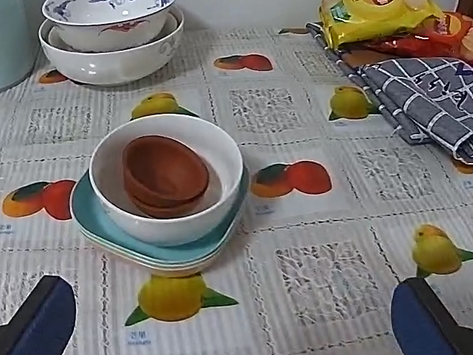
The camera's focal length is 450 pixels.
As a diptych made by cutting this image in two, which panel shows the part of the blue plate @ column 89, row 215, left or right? left
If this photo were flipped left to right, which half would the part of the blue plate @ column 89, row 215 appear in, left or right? right
